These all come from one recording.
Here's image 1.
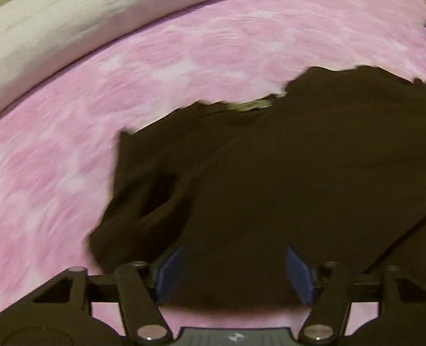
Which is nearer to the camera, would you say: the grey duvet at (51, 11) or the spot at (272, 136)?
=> spot at (272, 136)
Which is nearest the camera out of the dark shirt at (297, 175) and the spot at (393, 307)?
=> spot at (393, 307)
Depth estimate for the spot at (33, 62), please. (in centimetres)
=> 39.8
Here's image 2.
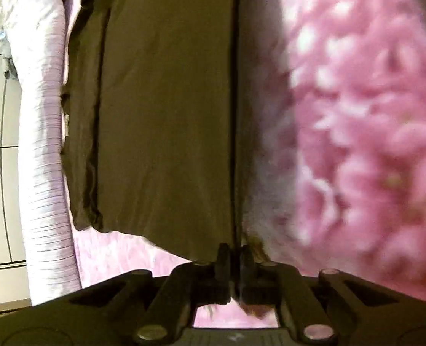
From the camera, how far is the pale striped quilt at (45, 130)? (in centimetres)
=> 65.7
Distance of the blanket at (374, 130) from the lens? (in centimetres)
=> 12.8
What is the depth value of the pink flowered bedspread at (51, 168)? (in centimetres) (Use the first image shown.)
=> 32.0
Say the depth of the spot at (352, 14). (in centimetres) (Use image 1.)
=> 53.5
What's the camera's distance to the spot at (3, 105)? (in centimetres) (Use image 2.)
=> 142.7
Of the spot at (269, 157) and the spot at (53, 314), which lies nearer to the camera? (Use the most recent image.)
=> spot at (53, 314)
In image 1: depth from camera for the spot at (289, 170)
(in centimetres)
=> 28.6
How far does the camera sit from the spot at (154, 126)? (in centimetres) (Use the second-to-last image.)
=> 33.8
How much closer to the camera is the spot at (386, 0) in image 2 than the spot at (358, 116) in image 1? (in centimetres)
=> 20.5
